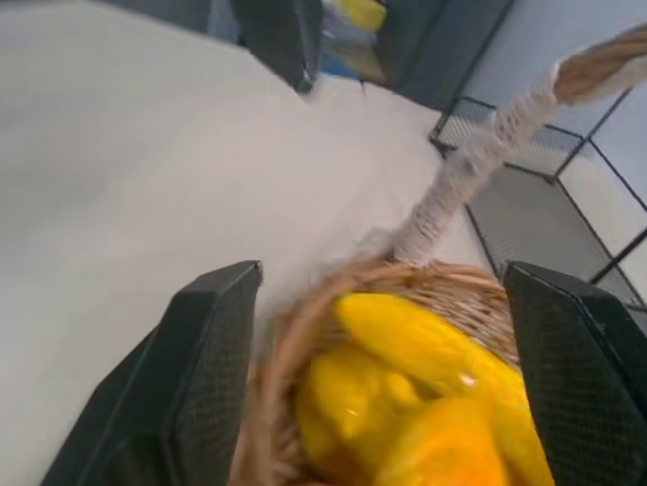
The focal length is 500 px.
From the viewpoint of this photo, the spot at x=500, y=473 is 19.2cm away.
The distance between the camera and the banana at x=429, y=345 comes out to 23.5cm.
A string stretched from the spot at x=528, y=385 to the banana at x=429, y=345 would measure 14.3cm.
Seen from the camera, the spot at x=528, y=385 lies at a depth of 9.3cm.
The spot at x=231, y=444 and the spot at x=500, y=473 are 14.9cm apart.
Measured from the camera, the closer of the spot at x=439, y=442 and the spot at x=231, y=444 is the spot at x=231, y=444.
